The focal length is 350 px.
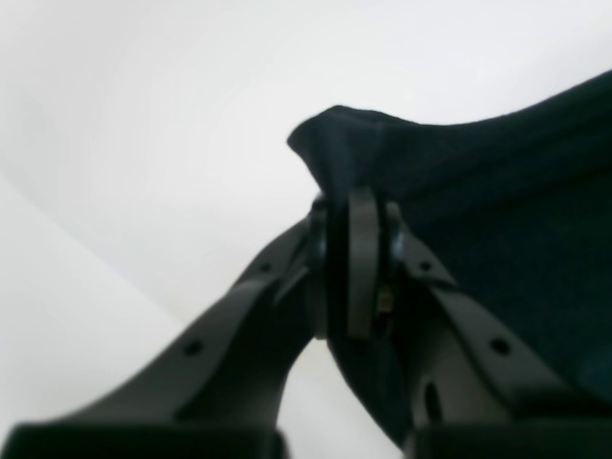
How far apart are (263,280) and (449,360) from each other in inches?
1.78

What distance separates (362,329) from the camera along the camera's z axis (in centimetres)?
9.9

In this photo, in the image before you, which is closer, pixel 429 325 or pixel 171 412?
pixel 171 412

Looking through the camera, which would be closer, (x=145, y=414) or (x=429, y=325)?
(x=145, y=414)

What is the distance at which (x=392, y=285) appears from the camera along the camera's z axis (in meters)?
0.09

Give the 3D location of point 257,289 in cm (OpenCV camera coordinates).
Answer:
(-1.1, 1.3, 7.9)

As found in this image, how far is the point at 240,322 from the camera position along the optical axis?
7.0cm

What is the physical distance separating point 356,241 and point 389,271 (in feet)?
0.04

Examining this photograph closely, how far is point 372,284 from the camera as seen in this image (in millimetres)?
93

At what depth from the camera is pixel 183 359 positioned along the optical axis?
64mm

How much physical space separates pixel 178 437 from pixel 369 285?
6.1 cm

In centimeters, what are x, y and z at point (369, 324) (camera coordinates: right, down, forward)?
(1.8, 2.8, 9.8)

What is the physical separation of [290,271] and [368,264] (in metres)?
0.02

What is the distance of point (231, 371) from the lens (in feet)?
0.21

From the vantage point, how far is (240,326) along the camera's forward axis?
70 millimetres

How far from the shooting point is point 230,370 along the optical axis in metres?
0.07

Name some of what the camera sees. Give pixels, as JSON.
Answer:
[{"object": "T-shirt", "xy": [572, 241]}]
